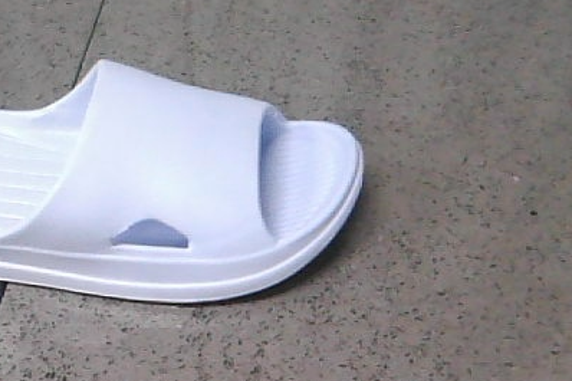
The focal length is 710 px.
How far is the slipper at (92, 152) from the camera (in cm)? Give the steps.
Real span: about 10.0 cm
Endpoints: (72, 289), (106, 60)
Apparent span = sqrt((106 - 72)^2 + (289 - 60)^2) = 232 px
Depth = focal length * real span / apparent span = 710 * 10.0 / 232 = 30.6 cm
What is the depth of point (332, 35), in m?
0.436
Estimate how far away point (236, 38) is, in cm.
43.4
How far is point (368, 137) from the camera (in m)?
0.373
